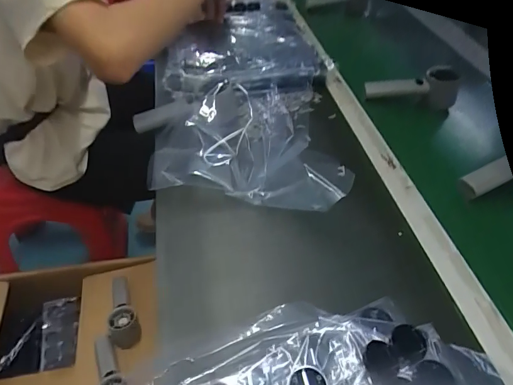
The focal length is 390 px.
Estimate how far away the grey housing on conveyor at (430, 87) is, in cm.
68.3
